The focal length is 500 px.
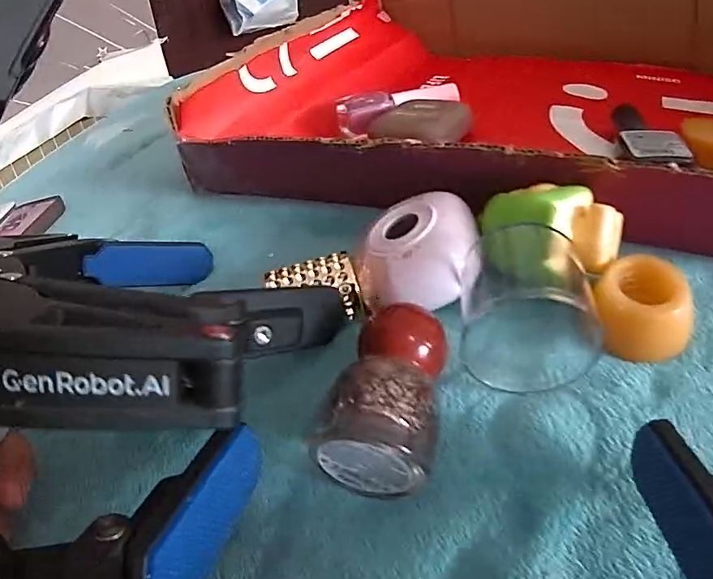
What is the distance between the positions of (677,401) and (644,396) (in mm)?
10

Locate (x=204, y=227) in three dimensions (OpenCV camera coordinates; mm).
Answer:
(-82, -33, 258)

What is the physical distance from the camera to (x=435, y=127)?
9.65 inches

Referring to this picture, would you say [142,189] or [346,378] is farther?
[142,189]

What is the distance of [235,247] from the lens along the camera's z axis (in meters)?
0.23

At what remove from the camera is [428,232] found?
0.16m

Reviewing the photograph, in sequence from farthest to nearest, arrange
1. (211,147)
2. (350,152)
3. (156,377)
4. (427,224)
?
(211,147) > (350,152) > (427,224) > (156,377)

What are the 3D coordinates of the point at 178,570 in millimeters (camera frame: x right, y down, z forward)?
(-33, 48, 73)

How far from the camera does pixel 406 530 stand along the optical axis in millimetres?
113

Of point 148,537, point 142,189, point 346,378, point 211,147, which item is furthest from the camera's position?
point 142,189

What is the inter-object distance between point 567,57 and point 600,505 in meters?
0.38

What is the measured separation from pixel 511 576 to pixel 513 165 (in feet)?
0.44

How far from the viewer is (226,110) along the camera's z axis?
29.5 cm

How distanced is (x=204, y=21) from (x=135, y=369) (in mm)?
1118

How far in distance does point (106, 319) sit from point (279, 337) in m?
0.05

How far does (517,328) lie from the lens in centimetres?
15.5

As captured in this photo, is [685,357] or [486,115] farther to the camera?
[486,115]

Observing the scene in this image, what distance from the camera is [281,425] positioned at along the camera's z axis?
0.15 metres

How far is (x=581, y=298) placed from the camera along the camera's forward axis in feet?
0.41

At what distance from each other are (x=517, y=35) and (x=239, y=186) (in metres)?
0.27

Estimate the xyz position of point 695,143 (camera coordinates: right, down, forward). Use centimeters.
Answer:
(16.4, -7.4, 19.5)

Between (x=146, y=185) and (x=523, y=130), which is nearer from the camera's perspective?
(x=523, y=130)

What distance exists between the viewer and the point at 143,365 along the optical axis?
3.77 inches
